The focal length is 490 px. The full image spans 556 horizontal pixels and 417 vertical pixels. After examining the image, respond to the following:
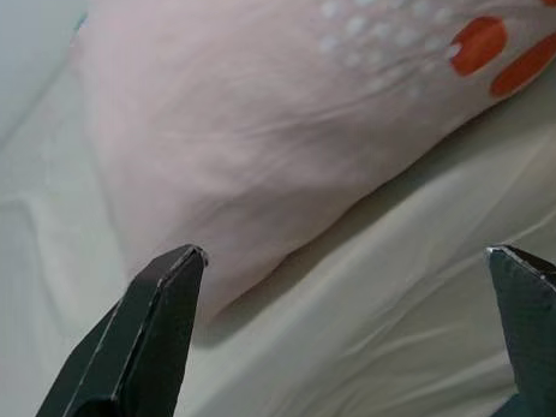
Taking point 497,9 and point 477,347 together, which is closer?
point 497,9

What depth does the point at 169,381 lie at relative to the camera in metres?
0.089

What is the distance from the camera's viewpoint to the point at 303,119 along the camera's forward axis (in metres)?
0.215

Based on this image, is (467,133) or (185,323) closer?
(185,323)

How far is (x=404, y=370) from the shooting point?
1.083 ft

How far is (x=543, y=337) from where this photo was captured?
0.087 m

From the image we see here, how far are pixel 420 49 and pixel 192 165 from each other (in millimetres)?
123

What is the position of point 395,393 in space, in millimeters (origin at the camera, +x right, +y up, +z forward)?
(82, -129, 341)

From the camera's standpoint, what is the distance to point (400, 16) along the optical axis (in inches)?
7.22

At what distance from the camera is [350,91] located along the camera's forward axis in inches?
8.06

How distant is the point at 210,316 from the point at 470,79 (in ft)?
0.653

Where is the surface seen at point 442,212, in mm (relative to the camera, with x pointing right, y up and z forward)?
(91, -2, 265)

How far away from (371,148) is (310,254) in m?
0.079

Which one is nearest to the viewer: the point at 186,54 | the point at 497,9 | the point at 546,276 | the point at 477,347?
the point at 546,276

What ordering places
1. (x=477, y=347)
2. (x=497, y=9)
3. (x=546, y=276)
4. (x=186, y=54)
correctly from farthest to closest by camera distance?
1. (x=477, y=347)
2. (x=186, y=54)
3. (x=497, y=9)
4. (x=546, y=276)

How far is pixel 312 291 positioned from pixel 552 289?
20.5 cm

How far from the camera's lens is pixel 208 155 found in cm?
24.1

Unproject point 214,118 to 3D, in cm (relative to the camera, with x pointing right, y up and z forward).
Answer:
(-3.0, 4.4, 23.5)

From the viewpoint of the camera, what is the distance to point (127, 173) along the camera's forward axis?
0.281 m

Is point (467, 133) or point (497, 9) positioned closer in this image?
point (497, 9)

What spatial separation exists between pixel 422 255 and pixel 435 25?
14.0cm

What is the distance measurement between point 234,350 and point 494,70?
0.695ft

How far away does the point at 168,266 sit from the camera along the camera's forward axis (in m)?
0.097
